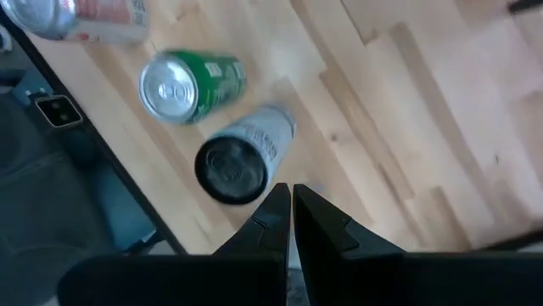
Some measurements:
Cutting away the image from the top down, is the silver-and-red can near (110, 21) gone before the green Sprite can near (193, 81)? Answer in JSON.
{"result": "yes"}
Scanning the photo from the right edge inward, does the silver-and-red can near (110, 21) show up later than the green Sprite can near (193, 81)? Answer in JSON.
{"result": "yes"}
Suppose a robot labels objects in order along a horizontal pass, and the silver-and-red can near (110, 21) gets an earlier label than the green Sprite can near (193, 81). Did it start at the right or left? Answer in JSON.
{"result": "left"}
